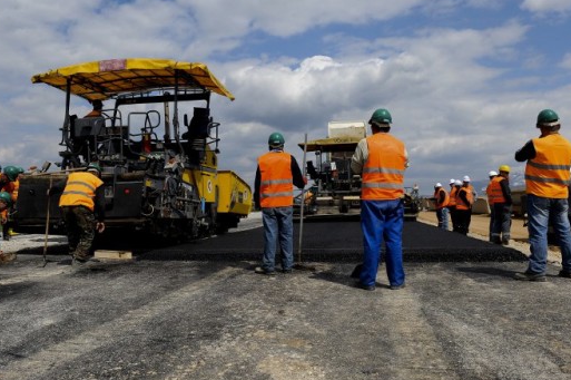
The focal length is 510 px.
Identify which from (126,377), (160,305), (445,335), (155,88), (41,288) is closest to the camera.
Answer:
(126,377)

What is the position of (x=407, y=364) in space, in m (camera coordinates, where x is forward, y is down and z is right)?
(2.54, 0.87, 0.61)

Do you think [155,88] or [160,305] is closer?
[160,305]

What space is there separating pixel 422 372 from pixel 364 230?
7.65ft

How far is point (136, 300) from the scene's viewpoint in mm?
4166

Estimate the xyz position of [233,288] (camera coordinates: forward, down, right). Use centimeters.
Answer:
(465, 90, -48)

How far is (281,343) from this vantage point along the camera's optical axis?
289 cm

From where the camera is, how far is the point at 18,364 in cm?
261

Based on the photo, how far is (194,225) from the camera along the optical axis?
8.01 m

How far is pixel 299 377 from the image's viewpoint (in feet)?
7.81

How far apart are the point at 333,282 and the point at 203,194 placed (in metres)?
4.09

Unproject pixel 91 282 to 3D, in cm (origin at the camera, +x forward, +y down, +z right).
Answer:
(506, 93, -194)

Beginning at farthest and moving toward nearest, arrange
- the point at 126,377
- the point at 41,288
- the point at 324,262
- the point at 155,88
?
1. the point at 155,88
2. the point at 324,262
3. the point at 41,288
4. the point at 126,377

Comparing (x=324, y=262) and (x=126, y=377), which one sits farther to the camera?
(x=324, y=262)

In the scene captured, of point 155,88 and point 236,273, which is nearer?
point 236,273

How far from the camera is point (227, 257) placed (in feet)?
21.2

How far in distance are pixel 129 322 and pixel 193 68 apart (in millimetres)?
4694

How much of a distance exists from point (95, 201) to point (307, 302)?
12.3 feet

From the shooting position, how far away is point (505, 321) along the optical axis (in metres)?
3.35

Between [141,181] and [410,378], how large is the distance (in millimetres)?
5032

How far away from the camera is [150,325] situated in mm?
3306

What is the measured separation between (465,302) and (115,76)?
251 inches

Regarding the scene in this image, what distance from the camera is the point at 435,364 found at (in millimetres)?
2540
